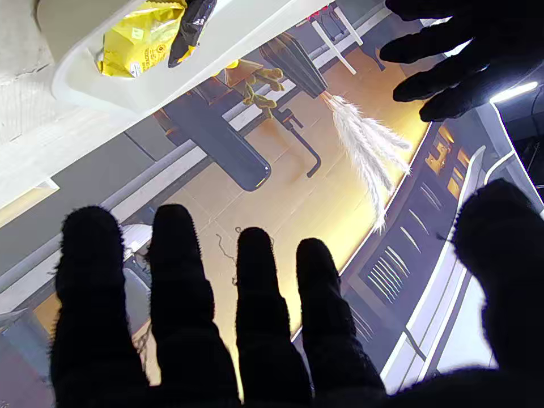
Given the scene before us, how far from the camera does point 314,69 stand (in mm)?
800

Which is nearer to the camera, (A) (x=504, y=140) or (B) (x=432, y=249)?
(B) (x=432, y=249)

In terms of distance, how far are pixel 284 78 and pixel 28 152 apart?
1.834 feet

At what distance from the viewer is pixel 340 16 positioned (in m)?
0.946

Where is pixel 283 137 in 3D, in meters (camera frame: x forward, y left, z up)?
(0.669, -0.024, 0.144)

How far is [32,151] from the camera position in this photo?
328 mm

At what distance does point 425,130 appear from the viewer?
97.2 centimetres

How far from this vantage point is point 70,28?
148mm

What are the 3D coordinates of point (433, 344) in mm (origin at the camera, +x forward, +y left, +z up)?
(708, -369, -320)

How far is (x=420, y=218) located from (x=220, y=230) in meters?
0.543

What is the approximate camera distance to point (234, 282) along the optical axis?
0.535m

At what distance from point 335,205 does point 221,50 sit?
423 millimetres

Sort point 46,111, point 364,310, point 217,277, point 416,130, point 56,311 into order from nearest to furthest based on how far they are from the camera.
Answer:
point 46,111 → point 56,311 → point 217,277 → point 364,310 → point 416,130

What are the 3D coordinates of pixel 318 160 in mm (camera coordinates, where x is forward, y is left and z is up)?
(695, -105, 97)

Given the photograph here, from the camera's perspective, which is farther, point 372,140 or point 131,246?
point 372,140

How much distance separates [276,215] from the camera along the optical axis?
0.607m

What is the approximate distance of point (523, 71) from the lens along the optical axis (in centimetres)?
23.9

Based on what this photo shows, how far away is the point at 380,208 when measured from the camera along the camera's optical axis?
2.440 feet

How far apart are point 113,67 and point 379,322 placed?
25.98 inches

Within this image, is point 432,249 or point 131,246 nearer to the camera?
point 131,246

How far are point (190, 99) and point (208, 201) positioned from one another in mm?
209

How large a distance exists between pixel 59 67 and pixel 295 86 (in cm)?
64.6

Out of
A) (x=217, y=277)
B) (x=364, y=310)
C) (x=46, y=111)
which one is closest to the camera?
(x=46, y=111)
